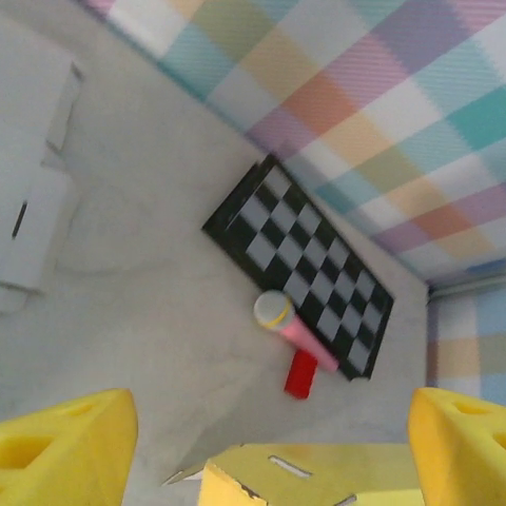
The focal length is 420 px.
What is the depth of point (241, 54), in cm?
58.8
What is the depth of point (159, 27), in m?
0.578
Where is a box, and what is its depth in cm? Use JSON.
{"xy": [307, 477], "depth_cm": 24.5}
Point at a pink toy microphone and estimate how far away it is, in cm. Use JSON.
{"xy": [291, 322], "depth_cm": 58.4}
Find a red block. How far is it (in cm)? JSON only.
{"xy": [302, 372], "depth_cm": 60.0}
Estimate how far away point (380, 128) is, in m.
0.647
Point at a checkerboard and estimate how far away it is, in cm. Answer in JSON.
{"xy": [307, 264], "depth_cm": 64.1}
